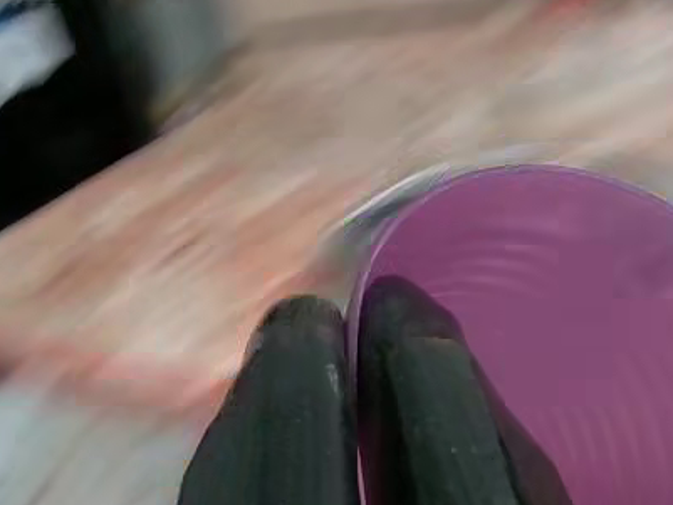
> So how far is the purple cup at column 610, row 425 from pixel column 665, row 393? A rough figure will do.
0.01 m.
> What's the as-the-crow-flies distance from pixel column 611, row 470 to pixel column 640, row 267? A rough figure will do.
0.04 m.
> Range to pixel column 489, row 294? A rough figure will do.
0.13 m.
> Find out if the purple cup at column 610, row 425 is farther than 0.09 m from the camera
Yes.
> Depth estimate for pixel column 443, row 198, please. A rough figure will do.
0.11 m.
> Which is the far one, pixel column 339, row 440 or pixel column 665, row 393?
Pixel column 665, row 393.
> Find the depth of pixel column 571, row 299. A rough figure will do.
0.13 m.
